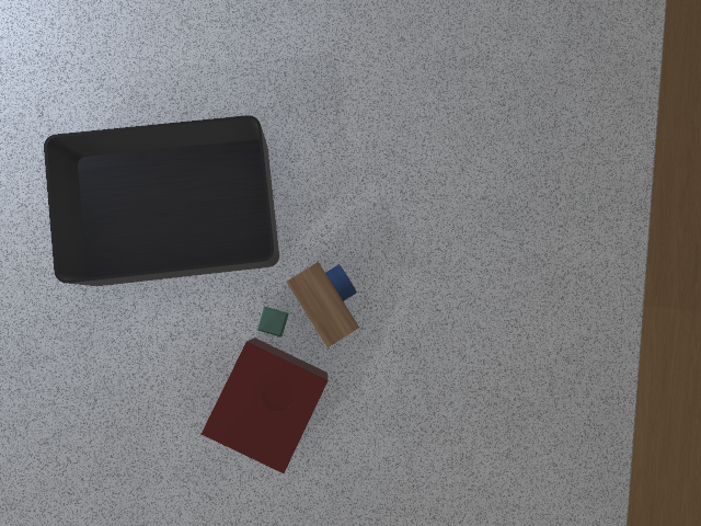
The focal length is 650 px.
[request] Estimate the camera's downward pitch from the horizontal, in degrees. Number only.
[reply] 85
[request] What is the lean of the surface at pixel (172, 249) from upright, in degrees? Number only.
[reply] 90
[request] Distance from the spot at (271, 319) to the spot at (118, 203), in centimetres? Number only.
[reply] 18.8
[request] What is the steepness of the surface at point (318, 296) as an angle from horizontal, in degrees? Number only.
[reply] 0
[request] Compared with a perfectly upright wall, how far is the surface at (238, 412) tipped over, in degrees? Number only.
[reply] 90
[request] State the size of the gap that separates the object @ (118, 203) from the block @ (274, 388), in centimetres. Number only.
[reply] 6.6
